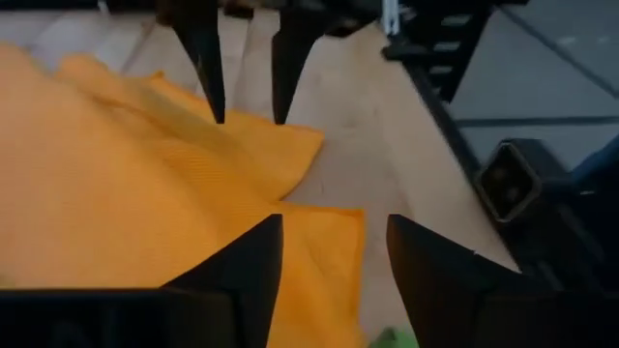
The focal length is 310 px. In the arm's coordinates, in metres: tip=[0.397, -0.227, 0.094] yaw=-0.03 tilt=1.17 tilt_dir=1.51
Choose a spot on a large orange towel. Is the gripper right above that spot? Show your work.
Large orange towel: pixel (138, 184)
Where the gripper would land: (323, 325)
Error right in the image ≈ -0.112 m
Error up in the image ≈ 0.068 m
Image right, in the arm's axes = (cos(yaw), sin(yaw)) = (cos(-0.03), sin(-0.03)) = (1.000, -0.030)
Image up, in the arm's axes = (-sin(yaw), cos(yaw)) = (0.030, 1.000)
Move = error right × image right + error up × image up = -0.112 × (1.000, -0.030) + 0.068 × (0.030, 1.000) = (-0.110, 0.071) m
Goal = tip + move = (0.397, -0.227) + (-0.110, 0.071) = (0.287, -0.156) m
Length of the move = √((-0.110)² + 0.071²) = 0.131 m
Lined up (within 0.02 m)? 0.131 ≥ 0.02, so no
